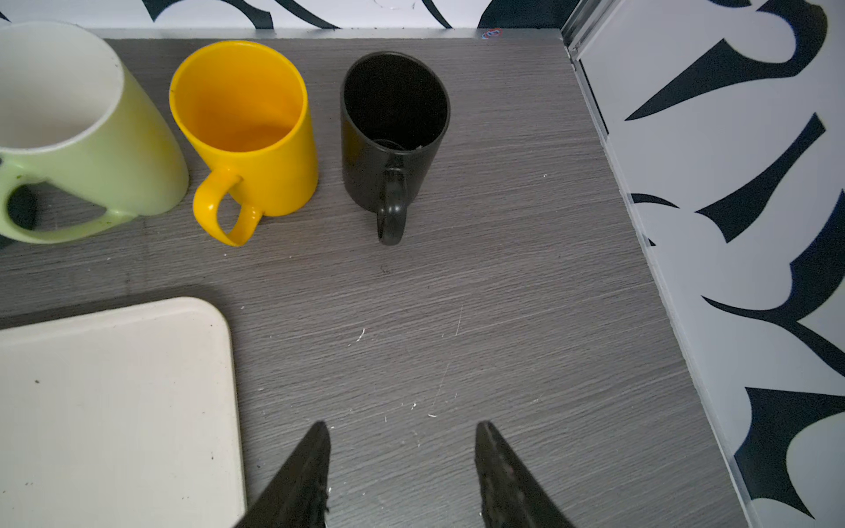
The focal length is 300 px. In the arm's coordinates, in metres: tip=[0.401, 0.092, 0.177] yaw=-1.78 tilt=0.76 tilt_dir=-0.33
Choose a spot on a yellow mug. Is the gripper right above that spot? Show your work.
Yellow mug: at (239, 96)
Spot straight below the gripper: (378, 388)
Gap right in the image: about -0.109 m
Gap up in the image: about 0.200 m
Image right, in the arm's axes = (cos(yaw), sin(yaw)) = (cos(-1.78), sin(-1.78)) = (-0.208, -0.978)
Image up, in the arm's axes = (-sin(yaw), cos(yaw)) = (0.978, -0.208)
Move = gap right * image right + gap up * image up = -0.109 * (-0.208, -0.978) + 0.200 * (0.978, -0.208) = (0.218, 0.065) m
New position = tip + move = (0.401, 0.092) + (0.218, 0.065) = (0.619, 0.157) m
Distance to move = sqrt(0.218^2 + 0.065^2) = 0.227 m
Lined up (within 0.02 m)? 0.227 >= 0.02, so no
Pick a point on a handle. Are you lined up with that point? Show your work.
Handle: at (221, 180)
Spot straight below the gripper: (378, 388)
Gap right in the image: about -0.104 m
Gap up in the image: about 0.125 m
Image right, in the arm's axes = (cos(yaw), sin(yaw)) = (cos(-1.78), sin(-1.78)) = (-0.208, -0.978)
Image up, in the arm's axes = (-sin(yaw), cos(yaw)) = (0.978, -0.208)
Move = gap right * image right + gap up * image up = -0.104 * (-0.208, -0.978) + 0.125 * (0.978, -0.208) = (0.144, 0.076) m
New position = tip + move = (0.401, 0.092) + (0.144, 0.076) = (0.545, 0.168) m
Distance to move = sqrt(0.144^2 + 0.076^2) = 0.163 m
Lined up (within 0.02 m)? 0.163 >= 0.02, so no
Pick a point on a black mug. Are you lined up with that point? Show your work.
Black mug: at (383, 152)
Spot straight below the gripper: (378, 388)
Gap right in the image: about -0.003 m
Gap up in the image: about 0.150 m
Image right, in the arm's axes = (cos(yaw), sin(yaw)) = (cos(-1.78), sin(-1.78)) = (-0.208, -0.978)
Image up, in the arm's axes = (-sin(yaw), cos(yaw)) = (0.978, -0.208)
Move = gap right * image right + gap up * image up = -0.003 * (-0.208, -0.978) + 0.150 * (0.978, -0.208) = (0.147, -0.028) m
New position = tip + move = (0.401, 0.092) + (0.147, -0.028) = (0.548, 0.064) m
Distance to move = sqrt(0.147^2 + (-0.028)^2) = 0.150 m
Lined up (within 0.02 m)? 0.150 >= 0.02, so no
